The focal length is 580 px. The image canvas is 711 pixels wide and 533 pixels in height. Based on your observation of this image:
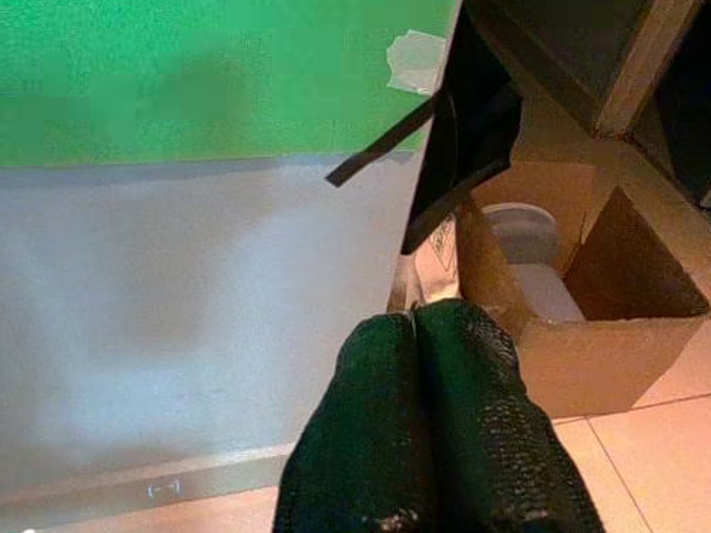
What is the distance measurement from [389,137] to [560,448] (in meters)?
0.396

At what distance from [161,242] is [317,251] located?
0.429ft

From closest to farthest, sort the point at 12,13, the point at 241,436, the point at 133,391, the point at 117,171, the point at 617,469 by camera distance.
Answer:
1. the point at 12,13
2. the point at 117,171
3. the point at 133,391
4. the point at 241,436
5. the point at 617,469

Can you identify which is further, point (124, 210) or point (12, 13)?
point (124, 210)

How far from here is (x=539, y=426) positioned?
6.5cm

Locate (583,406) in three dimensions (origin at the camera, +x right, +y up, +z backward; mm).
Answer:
(358, -221, -896)

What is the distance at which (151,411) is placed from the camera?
0.642 m

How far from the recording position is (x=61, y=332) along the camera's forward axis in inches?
20.40

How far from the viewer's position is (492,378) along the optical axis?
7.2 cm

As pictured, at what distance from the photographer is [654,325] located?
0.781 metres

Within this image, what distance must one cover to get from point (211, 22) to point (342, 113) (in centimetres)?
10.9

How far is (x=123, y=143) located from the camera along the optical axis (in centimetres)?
39.4

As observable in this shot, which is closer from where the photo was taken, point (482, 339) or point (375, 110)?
point (482, 339)

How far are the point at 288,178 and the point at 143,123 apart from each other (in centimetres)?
11.3

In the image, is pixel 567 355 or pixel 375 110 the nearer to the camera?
pixel 375 110

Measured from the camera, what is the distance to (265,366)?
62.7 centimetres

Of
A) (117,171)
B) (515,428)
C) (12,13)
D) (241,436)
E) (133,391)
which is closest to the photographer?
(515,428)

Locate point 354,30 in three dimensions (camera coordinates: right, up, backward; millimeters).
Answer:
(-1, 153, -375)

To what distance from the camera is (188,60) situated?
36.4 centimetres

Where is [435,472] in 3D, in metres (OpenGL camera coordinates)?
(0.009, -0.023, -0.065)

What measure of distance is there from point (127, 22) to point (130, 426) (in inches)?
18.62

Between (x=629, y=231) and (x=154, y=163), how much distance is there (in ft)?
2.578

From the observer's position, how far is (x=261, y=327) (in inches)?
22.53
